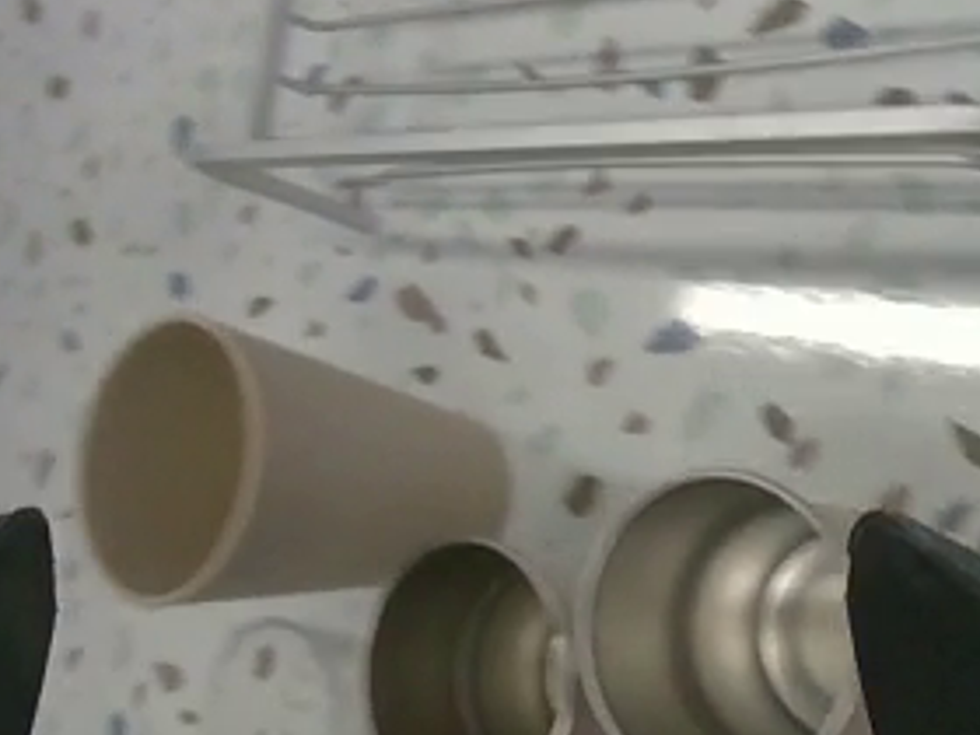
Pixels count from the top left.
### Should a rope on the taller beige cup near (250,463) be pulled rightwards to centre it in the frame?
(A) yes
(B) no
(A)

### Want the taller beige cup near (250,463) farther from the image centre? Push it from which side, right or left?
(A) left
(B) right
(B)

